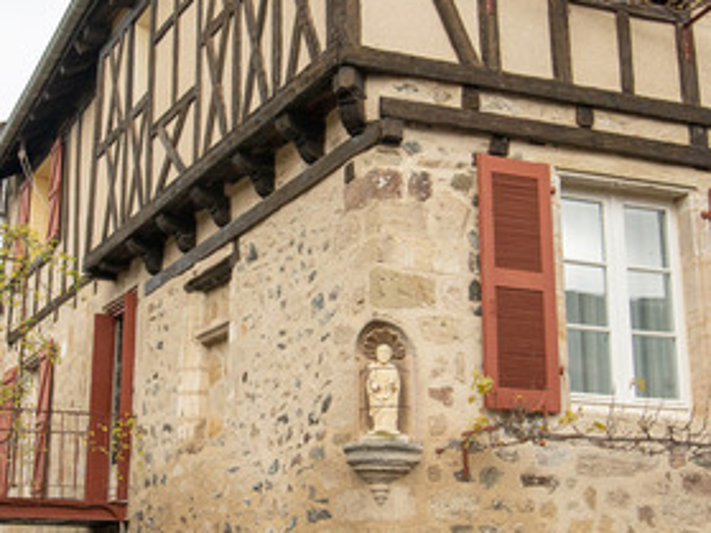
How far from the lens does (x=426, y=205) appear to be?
6.38 meters

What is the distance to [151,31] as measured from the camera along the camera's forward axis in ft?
31.9

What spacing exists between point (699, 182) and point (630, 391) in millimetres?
1302

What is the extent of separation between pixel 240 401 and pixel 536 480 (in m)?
2.22

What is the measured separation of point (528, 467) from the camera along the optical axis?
20.4 feet

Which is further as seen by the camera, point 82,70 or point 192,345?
point 82,70

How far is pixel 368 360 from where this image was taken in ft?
20.5

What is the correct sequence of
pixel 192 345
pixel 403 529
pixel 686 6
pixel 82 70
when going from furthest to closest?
pixel 82 70
pixel 192 345
pixel 686 6
pixel 403 529

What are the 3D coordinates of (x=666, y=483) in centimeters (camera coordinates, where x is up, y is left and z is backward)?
(-113, -161, -650)

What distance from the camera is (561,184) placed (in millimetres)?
6869

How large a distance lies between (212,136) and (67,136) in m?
4.98

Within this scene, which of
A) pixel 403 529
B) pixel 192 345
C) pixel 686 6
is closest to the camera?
pixel 403 529

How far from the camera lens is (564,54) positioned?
6.92 meters

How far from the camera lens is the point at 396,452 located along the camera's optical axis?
5882 mm

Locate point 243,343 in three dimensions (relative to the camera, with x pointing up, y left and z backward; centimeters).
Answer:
(-49, 71, -776)

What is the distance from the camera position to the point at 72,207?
1194 centimetres

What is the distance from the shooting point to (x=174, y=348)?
887cm

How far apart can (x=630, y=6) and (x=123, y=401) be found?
5.11 metres

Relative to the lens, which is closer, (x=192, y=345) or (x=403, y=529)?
(x=403, y=529)

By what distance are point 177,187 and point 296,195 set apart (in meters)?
1.60

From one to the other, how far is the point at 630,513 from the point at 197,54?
14.3ft

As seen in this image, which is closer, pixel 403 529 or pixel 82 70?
pixel 403 529

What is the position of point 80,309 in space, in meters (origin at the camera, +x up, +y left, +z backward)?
(-0.40, 2.57, -11.31)
